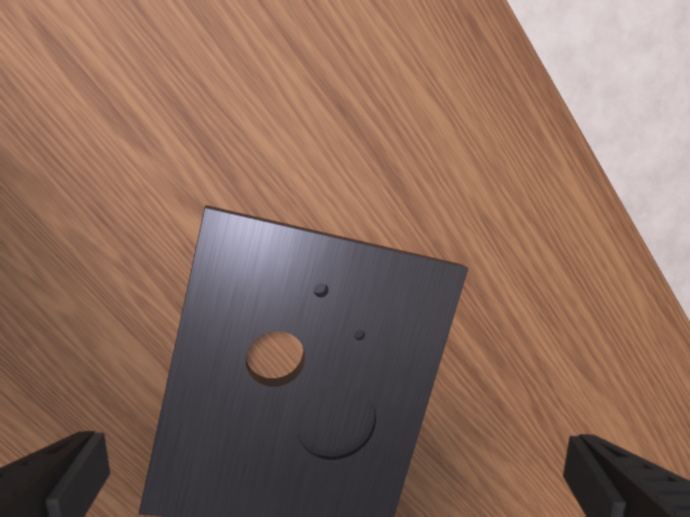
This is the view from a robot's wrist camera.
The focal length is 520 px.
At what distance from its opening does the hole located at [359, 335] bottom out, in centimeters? 0.5
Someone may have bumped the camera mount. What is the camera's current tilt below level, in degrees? 73
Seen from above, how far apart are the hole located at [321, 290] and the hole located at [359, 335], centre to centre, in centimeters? 3.7
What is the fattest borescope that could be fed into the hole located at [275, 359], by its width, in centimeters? 3.5
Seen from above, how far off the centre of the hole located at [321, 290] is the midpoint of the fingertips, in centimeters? 3.7
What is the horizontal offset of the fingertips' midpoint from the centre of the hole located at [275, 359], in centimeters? 6.3
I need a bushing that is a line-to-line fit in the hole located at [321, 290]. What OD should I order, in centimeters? 0.9
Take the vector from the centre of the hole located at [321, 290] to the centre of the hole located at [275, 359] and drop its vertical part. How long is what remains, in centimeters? 4.9
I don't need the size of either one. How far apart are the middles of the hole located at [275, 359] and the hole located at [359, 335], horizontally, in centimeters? 5.2
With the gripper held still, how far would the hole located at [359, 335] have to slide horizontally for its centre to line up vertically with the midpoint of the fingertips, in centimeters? 7.3
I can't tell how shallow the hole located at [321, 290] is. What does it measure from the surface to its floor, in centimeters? 1.0
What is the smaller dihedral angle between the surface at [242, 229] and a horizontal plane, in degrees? 0
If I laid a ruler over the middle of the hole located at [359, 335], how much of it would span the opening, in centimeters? 0.7
